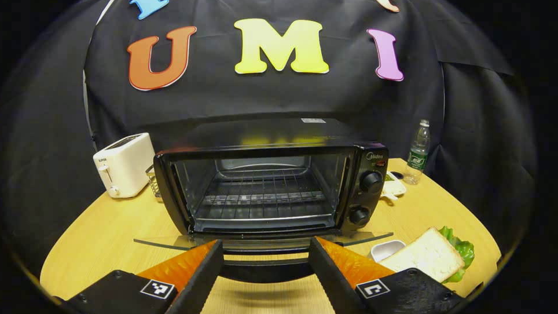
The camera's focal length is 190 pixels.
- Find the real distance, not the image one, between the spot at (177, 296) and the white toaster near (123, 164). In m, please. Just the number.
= 0.46
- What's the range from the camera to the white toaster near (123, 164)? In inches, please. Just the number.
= 14
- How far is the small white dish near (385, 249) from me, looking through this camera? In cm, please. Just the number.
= 22
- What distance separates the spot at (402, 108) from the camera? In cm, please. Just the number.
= 64
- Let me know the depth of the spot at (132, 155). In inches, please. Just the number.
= 15
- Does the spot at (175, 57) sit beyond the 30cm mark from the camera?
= yes
